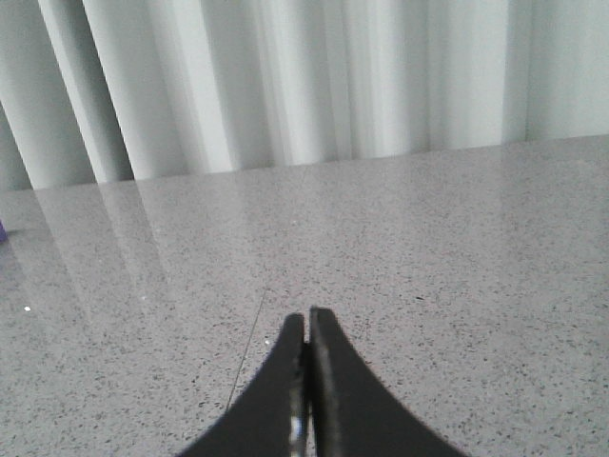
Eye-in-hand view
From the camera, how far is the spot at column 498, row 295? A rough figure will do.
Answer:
34 cm
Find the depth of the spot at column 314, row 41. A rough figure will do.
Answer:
63 cm
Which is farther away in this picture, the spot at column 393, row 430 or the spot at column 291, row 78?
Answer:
The spot at column 291, row 78
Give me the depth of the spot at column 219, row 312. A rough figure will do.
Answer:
37 cm
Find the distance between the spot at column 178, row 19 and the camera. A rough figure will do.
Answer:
64 cm
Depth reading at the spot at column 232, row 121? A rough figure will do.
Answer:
69 cm
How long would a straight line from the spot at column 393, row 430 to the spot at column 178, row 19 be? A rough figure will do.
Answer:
67 cm
